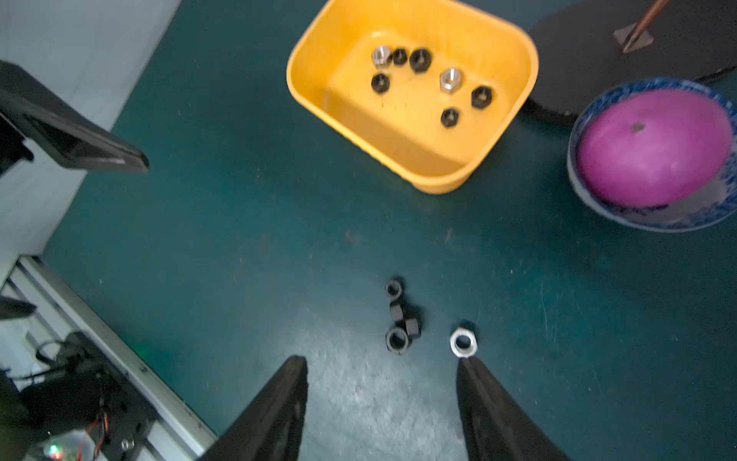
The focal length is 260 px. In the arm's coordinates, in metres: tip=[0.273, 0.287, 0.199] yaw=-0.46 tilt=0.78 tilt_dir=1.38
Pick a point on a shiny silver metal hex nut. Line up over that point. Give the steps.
Shiny silver metal hex nut: pixel (463, 341)
Going straight down, the gripper lands at: (418, 331)
Offset right in the picture ≈ 0.043 m
Offset up in the picture ≈ -0.008 m
Picture right, in the arm's axes = (cos(yaw), sin(yaw)) = (cos(-0.46), sin(-0.46)) = (0.896, -0.444)
Picture up, in the arm's axes = (-sin(yaw), cos(yaw)) = (0.444, 0.896)
Move = offset right × picture right + offset up × picture up = 0.043 × (0.896, -0.444) + (-0.008) × (0.444, 0.896) = (0.035, -0.026) m
Goal = tip + move = (0.273, 0.287) + (0.035, -0.026) = (0.308, 0.261) m
Distance to move = √(0.035² + (-0.026)²) = 0.044 m
Lined up before the move (within 0.02 m)? 0.044 ≥ 0.02, so no
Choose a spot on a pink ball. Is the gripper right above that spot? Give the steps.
Pink ball: pixel (653, 147)
Going straight down, the gripper lands at: (418, 331)
Offset right in the picture ≈ 0.177 m
Offset up in the picture ≈ 0.125 m
Picture right, in the arm's axes = (cos(yaw), sin(yaw)) = (cos(-0.46), sin(-0.46)) = (0.896, -0.444)
Picture up, in the arm's axes = (-sin(yaw), cos(yaw)) = (0.444, 0.896)
Move = offset right × picture right + offset up × picture up = 0.177 × (0.896, -0.444) + 0.125 × (0.444, 0.896) = (0.214, 0.033) m
Goal = tip + move = (0.273, 0.287) + (0.214, 0.033) = (0.487, 0.320) m
Distance to move = √(0.214² + 0.033²) = 0.217 m
Lined up (within 0.02 m)? 0.217 ≥ 0.02, so no
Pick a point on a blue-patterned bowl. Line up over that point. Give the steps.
Blue-patterned bowl: pixel (678, 217)
Going straight down, the gripper lands at: (418, 331)
Offset right in the picture ≈ 0.203 m
Offset up in the picture ≈ 0.085 m
Picture right, in the arm's axes = (cos(yaw), sin(yaw)) = (cos(-0.46), sin(-0.46)) = (0.896, -0.444)
Picture up, in the arm's axes = (-sin(yaw), cos(yaw)) = (0.444, 0.896)
Move = offset right × picture right + offset up × picture up = 0.203 × (0.896, -0.444) + 0.085 × (0.444, 0.896) = (0.220, -0.014) m
Goal = tip + move = (0.273, 0.287) + (0.220, -0.014) = (0.493, 0.273) m
Distance to move = √(0.220² + (-0.014)²) = 0.220 m
Lined up before the move (within 0.02 m)? 0.220 ≥ 0.02, so no
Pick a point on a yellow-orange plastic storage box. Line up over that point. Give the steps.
Yellow-orange plastic storage box: pixel (315, 87)
Going straight down, the gripper lands at: (418, 331)
Offset right in the picture ≈ -0.117 m
Offset up in the picture ≈ 0.269 m
Picture right, in the arm's axes = (cos(yaw), sin(yaw)) = (cos(-0.46), sin(-0.46)) = (0.896, -0.444)
Picture up, in the arm's axes = (-sin(yaw), cos(yaw)) = (0.444, 0.896)
Move = offset right × picture right + offset up × picture up = -0.117 × (0.896, -0.444) + 0.269 × (0.444, 0.896) = (0.015, 0.293) m
Goal = tip + move = (0.273, 0.287) + (0.015, 0.293) = (0.288, 0.580) m
Distance to move = √(0.015² + 0.293²) = 0.293 m
Lined up before the move (within 0.02 m)? 0.293 ≥ 0.02, so no
